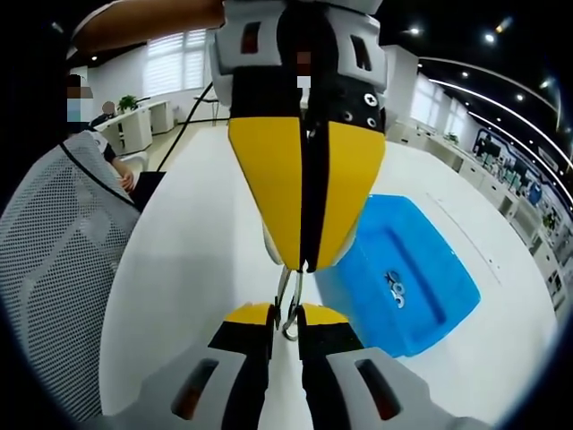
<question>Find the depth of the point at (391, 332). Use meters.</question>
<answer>Around 0.097 meters</answer>
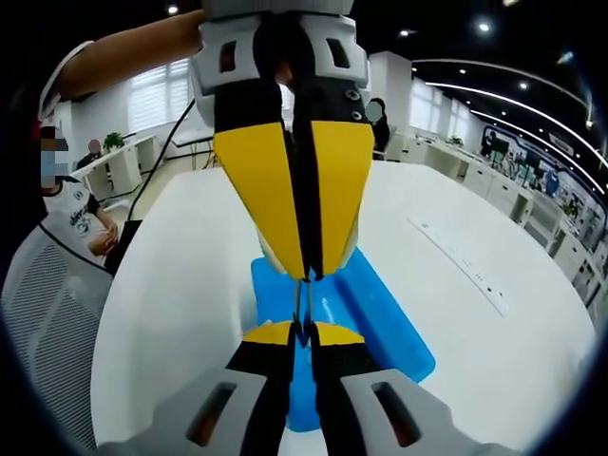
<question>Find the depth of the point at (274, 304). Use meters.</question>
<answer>Around 0.214 meters</answer>
